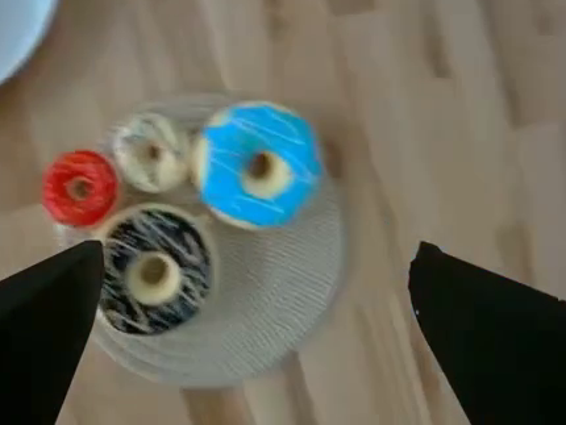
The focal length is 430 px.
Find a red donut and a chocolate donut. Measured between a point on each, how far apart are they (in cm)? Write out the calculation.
Red donut: at (80, 188), depth ≈ 25.3 cm
Chocolate donut: at (150, 271), depth ≈ 25.3 cm
Gap in the image plane ≈ 6.4 cm
Depth gap = 25.3 - 25.3 = 0.0 cm
Total distance = √(gap in the image plane² + depth gap²) = √(6.4² + 0.0²) = 6.4 cm
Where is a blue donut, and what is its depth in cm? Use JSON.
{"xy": [258, 167], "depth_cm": 26.4}
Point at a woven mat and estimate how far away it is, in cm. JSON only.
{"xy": [319, 296], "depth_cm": 30.2}
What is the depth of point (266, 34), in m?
0.303
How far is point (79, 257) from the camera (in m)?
0.093
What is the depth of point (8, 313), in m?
0.067
